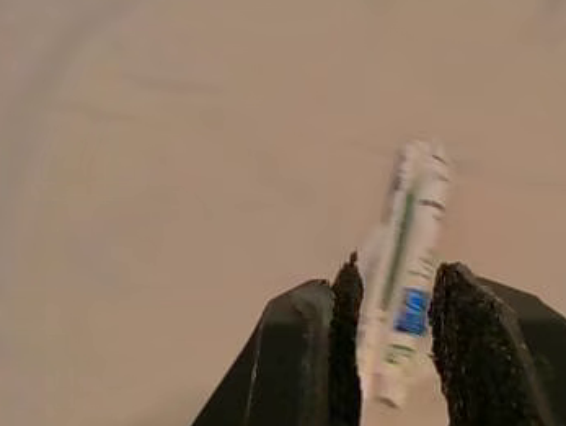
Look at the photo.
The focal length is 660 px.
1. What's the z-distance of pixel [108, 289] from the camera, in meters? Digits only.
0.341
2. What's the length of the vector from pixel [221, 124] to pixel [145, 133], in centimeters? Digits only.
4.4
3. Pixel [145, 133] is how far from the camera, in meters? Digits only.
0.390
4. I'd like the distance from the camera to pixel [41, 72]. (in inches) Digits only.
16.5
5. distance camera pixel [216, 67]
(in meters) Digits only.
0.413
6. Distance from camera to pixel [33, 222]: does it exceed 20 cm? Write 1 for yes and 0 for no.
1
